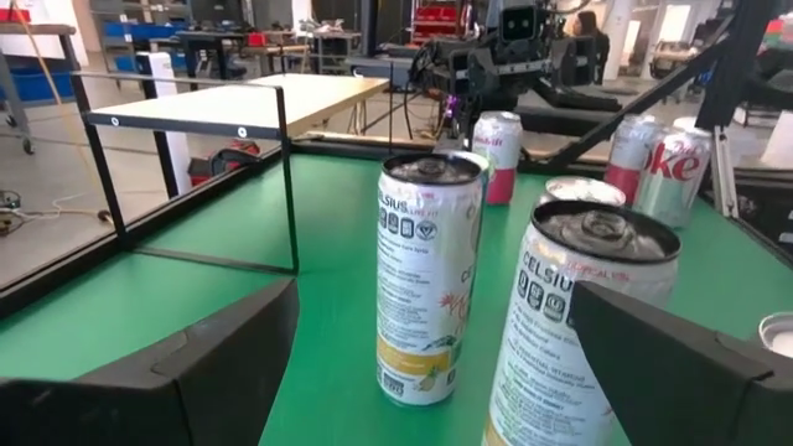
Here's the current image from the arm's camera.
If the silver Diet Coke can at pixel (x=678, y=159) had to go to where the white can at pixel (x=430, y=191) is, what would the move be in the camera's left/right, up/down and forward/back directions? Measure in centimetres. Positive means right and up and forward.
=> (-33.5, -6.8, -30.6)
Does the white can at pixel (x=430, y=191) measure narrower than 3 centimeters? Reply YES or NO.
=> NO.
